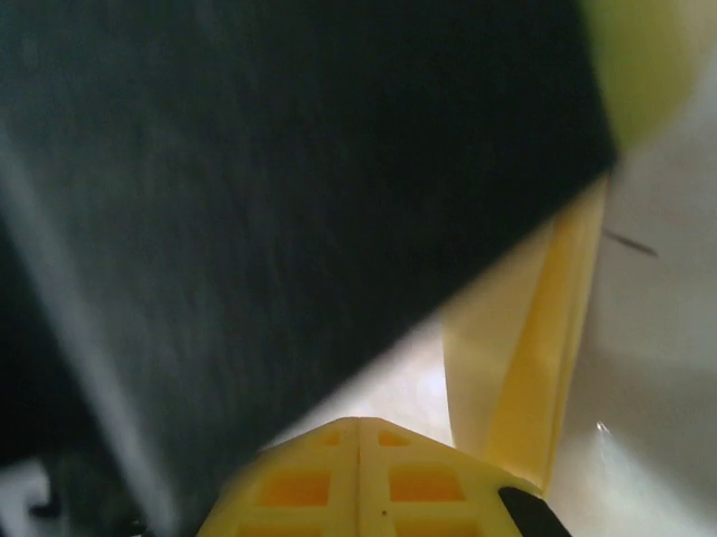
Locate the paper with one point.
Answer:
(528, 358)

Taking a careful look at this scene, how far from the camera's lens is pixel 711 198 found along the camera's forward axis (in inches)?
2.80
